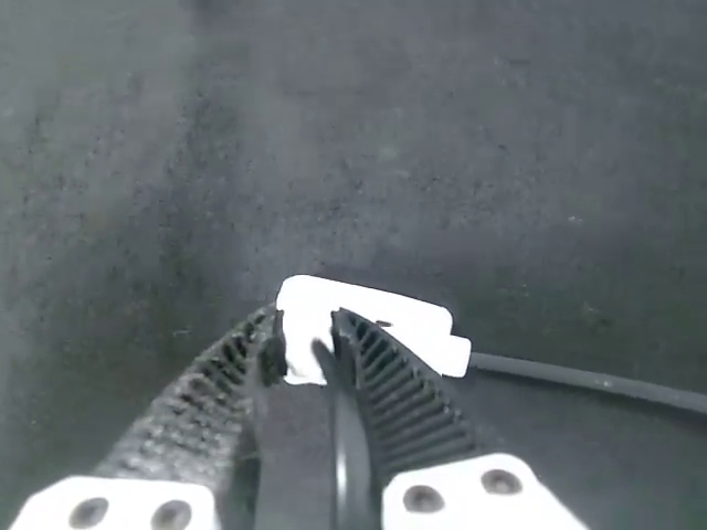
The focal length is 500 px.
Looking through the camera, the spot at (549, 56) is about 15.4 cm away.
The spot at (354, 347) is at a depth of 11.3 cm.
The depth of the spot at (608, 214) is 15.0 cm.
